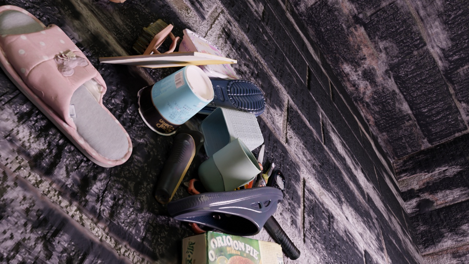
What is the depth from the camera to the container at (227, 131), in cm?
76.2
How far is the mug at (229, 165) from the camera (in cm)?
68.4
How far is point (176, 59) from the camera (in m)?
0.610
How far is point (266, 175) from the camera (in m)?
0.917
